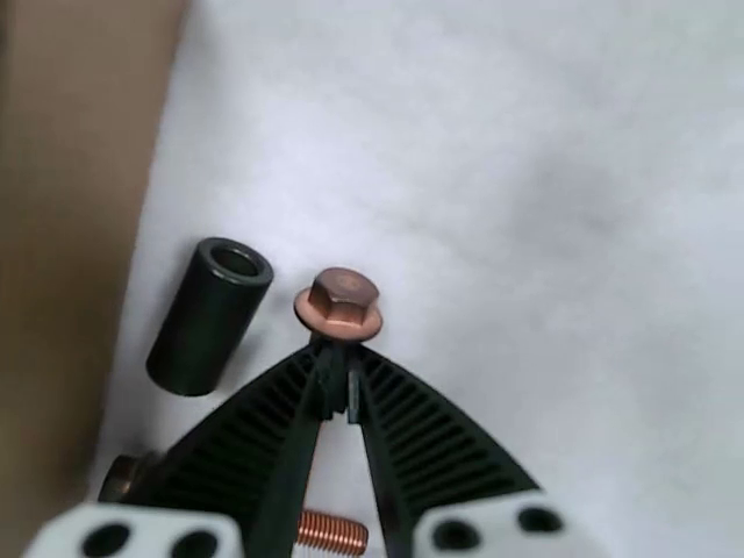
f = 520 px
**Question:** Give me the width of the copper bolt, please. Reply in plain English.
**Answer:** Looks like 0.019 m.

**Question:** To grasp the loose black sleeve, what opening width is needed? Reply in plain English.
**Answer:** That'd be about 0.017 m.

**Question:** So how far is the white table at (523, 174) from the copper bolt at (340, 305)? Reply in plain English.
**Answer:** Looks like 0.048 m.

